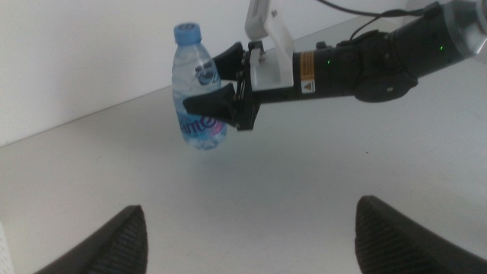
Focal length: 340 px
The gripper stays where it is. In which sideways direction in the picture should the ribbed blue cap located at [186, 30] be moved to line up with it? Answer in JSON. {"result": "right"}
How should the gripper move sideways to get away from the bottle located at [195, 73]: to the left or to the right? Answer in JSON. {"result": "right"}
Where is the bottle located at [195, 73] vertically in the frame compared to the ribbed blue cap located at [186, 30], up or down? Answer in JSON. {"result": "down"}
Does a forward translation of 200 mm carry the gripper's fingertips past the point level with the bottle located at [195, 73]? Answer in JSON. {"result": false}
